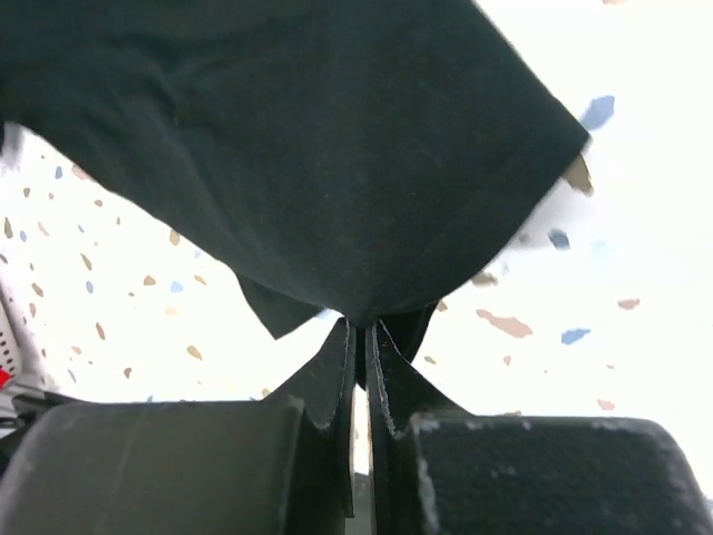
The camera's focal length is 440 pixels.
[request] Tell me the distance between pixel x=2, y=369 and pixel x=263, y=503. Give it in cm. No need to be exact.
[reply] 60 centimetres
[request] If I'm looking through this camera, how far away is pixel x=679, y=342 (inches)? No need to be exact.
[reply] 8 inches
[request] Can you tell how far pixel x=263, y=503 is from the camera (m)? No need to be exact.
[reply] 0.03 metres
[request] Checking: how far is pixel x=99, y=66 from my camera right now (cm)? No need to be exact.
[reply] 30 centimetres
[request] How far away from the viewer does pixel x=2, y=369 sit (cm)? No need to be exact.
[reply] 47 centimetres
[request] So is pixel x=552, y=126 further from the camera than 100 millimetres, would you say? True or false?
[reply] true
